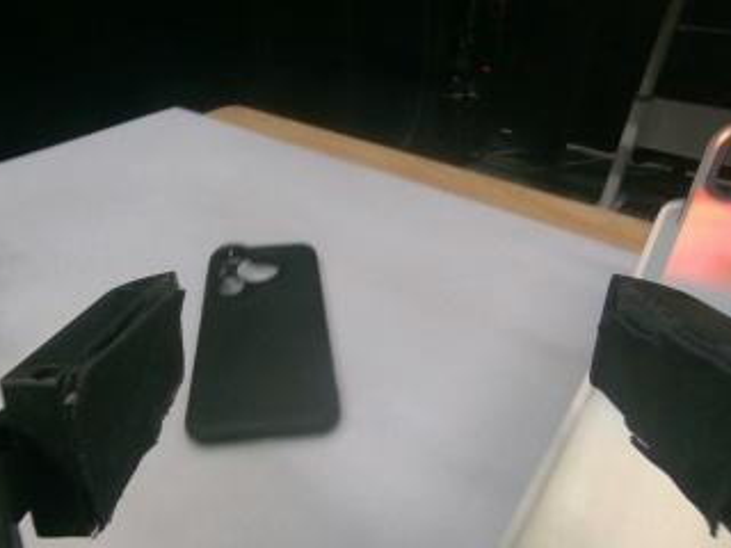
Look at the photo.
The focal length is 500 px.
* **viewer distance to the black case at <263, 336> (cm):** 29
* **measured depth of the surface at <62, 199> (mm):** 438
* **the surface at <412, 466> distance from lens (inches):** 9
